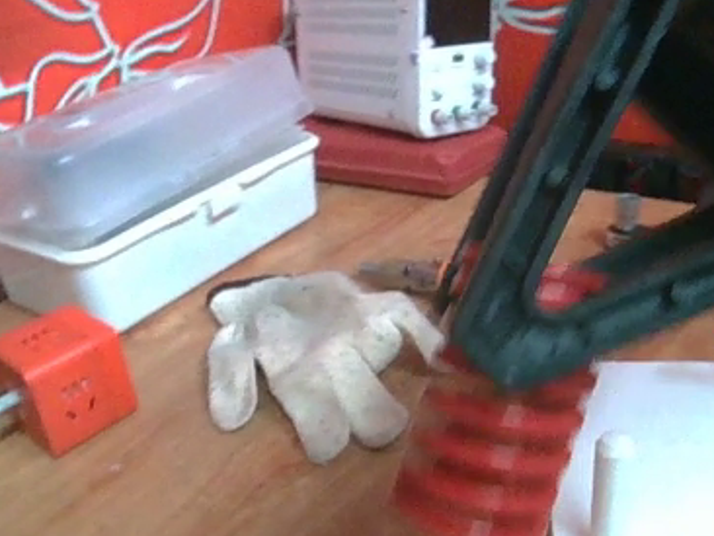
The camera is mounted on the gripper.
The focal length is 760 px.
- 3D distance between the point at [564, 494] and the point at [465, 125]: 44.8 centimetres
- distance between the point at [404, 121] and the point at [141, 207]: 28.3 centimetres
- the point at [564, 494] camera depth: 33.8 centimetres
- distance from camera to the point at [402, 154]: 70.0 centimetres
- depth reading for the point at [141, 207]: 52.1 centimetres
- distance from camera to the point at [365, 28]: 72.0 centimetres
- range the point at [365, 28] to the point at [402, 154]: 12.6 centimetres
- the point at [465, 125] camera depth: 72.3 centimetres
